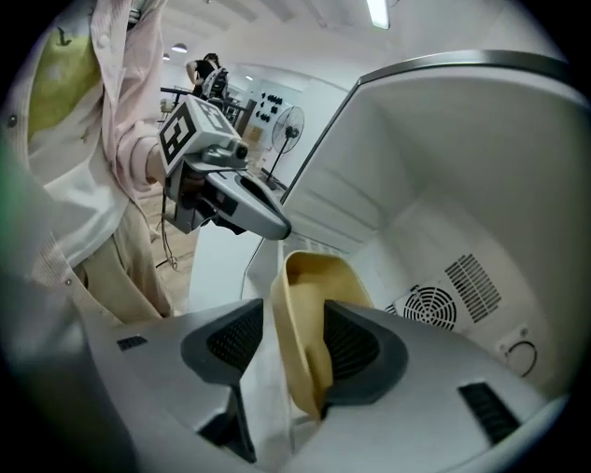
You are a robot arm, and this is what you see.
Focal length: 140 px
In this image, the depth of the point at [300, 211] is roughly 22.0cm.
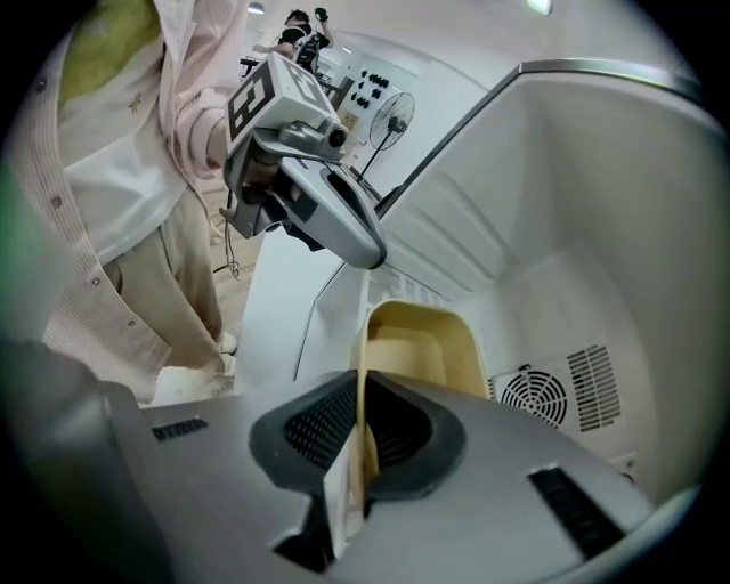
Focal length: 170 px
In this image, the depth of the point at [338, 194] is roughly 12.9cm.
